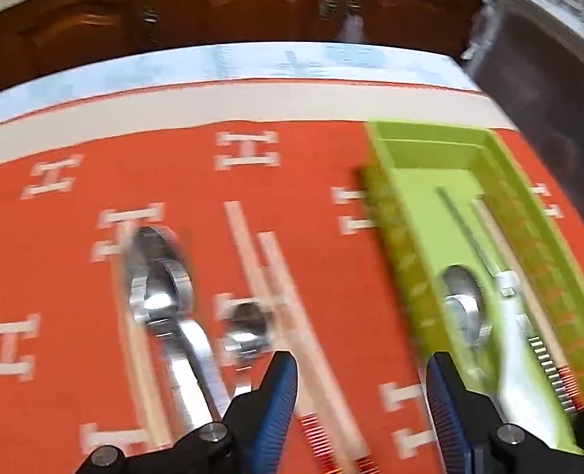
What is the depth value of the lime-green tray @ (422, 142)? I need it in inches. Answer in a sentence.
The range from the camera to the lime-green tray @ (422, 142) is 11.2 inches.

orange mat visible?
Yes.

From where this photo was taken, how far away is the small spoon @ (249, 330)? I need it in inches. Answer in a sentence.
The camera is separated from the small spoon @ (249, 330) by 8.0 inches.

